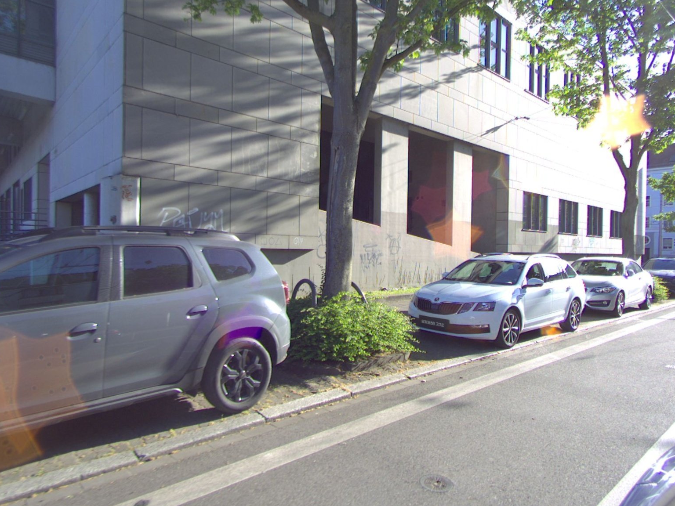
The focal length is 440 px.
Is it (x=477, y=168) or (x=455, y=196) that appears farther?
(x=477, y=168)

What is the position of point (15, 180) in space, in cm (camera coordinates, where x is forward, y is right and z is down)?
(2047, -1576, -340)

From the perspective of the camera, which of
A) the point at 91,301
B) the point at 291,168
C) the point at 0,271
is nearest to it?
the point at 0,271

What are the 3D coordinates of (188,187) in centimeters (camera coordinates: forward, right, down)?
(885, -309, -130)

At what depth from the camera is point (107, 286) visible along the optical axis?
317 cm

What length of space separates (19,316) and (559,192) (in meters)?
23.1

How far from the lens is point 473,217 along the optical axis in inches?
785

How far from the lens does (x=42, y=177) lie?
1569cm

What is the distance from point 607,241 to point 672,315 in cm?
1715

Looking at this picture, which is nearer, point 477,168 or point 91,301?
point 91,301

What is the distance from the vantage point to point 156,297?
3.43m

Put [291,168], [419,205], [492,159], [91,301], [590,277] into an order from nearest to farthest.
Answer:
[91,301] < [291,168] < [590,277] < [492,159] < [419,205]

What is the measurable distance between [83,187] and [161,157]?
10.4 ft

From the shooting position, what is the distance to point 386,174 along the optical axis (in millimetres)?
13336

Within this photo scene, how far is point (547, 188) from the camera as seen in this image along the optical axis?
819 inches

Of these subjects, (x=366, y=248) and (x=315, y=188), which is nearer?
(x=366, y=248)

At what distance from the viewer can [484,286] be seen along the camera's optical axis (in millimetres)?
7371

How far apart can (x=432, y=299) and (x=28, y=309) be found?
19.1ft

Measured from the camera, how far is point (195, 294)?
12.2ft

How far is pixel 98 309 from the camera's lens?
10.1 ft

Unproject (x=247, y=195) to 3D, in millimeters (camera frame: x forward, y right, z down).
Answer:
(9809, -2059, -1251)

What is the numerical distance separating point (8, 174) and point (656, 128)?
1153 inches

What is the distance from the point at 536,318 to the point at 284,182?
6.12 metres
